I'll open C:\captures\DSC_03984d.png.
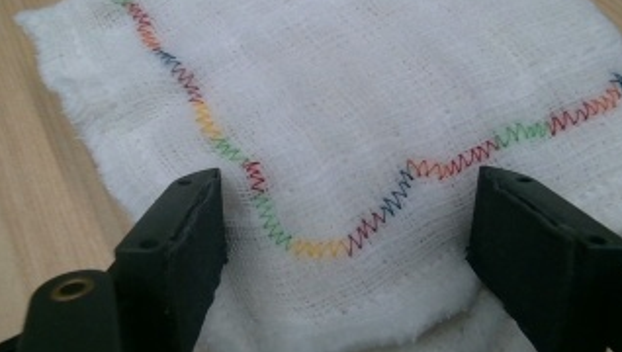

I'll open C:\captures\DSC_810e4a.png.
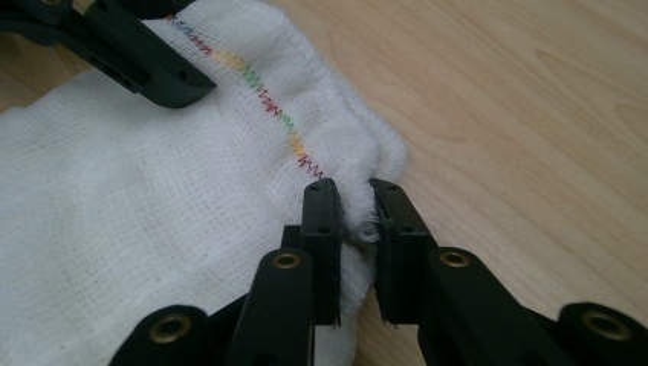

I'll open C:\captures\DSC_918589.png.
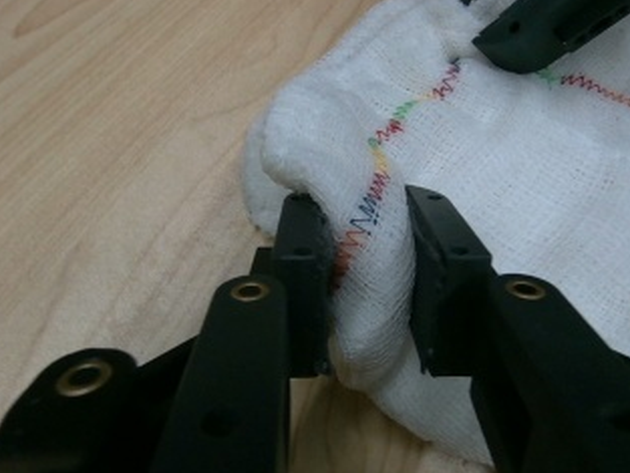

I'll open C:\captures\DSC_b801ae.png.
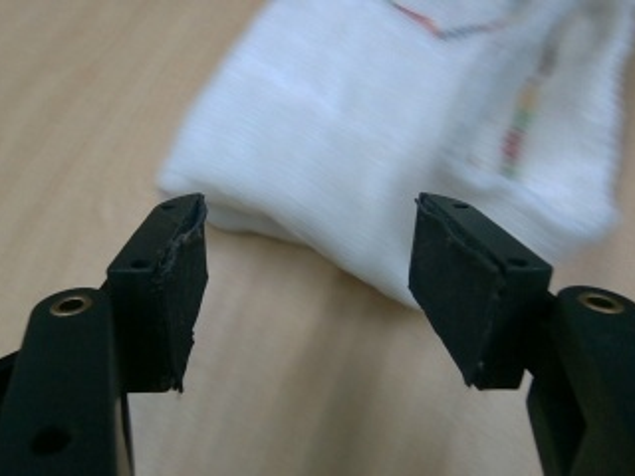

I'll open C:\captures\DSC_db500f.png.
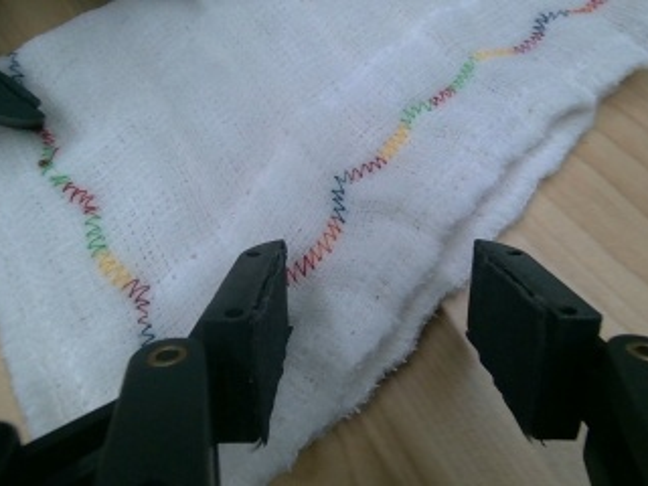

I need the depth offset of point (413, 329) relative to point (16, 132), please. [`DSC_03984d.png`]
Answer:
-1.7 inches
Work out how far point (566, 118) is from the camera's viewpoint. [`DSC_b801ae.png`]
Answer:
6.9 inches
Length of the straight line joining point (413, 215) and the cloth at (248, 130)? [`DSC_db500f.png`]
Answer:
2.2 inches
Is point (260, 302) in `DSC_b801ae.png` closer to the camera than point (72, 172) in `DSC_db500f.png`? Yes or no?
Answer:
no
